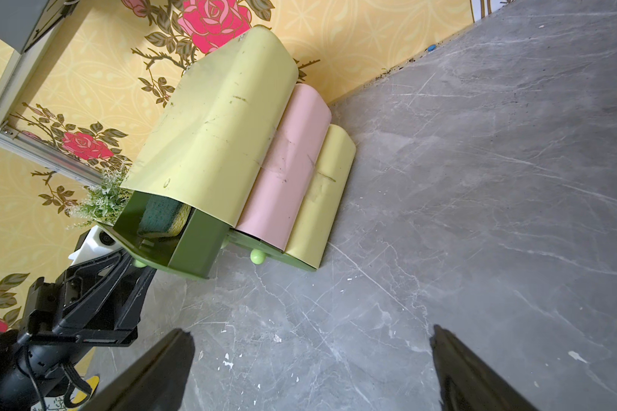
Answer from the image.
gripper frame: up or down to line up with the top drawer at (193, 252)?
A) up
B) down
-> B) down
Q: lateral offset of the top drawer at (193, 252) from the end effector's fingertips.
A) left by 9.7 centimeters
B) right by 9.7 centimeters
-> A) left by 9.7 centimeters
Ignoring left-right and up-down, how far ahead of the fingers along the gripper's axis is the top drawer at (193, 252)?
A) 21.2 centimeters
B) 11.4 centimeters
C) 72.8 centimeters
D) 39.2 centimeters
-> B) 11.4 centimeters
